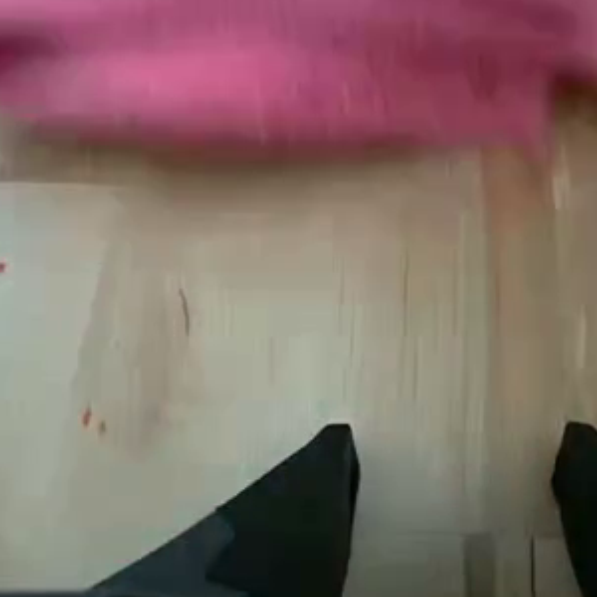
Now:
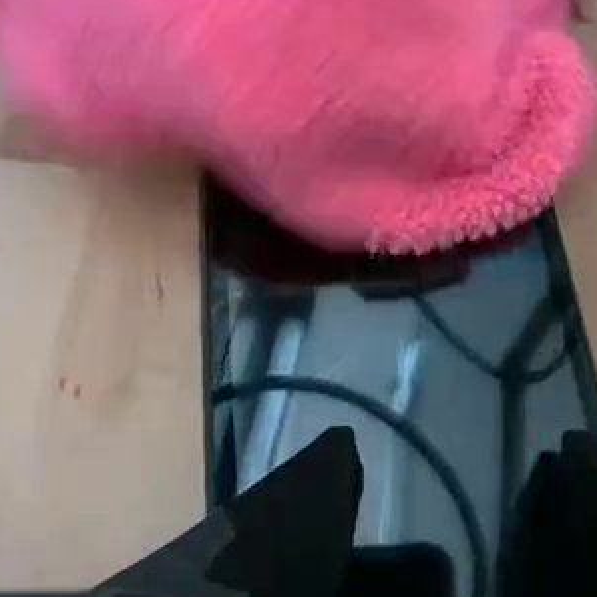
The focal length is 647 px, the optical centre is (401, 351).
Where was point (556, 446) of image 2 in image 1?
moved
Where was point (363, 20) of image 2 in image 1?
out of view
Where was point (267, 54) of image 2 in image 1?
out of view
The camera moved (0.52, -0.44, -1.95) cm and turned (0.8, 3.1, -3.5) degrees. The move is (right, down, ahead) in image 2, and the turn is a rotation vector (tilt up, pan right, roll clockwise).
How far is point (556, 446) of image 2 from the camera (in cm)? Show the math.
Match in image 1: it moved, so can't triangulate
Depth by eye ≈ 12.4 cm
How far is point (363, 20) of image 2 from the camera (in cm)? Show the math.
Match in image 1: out of view, so can't triangulate
Depth by eye ≈ 10.6 cm
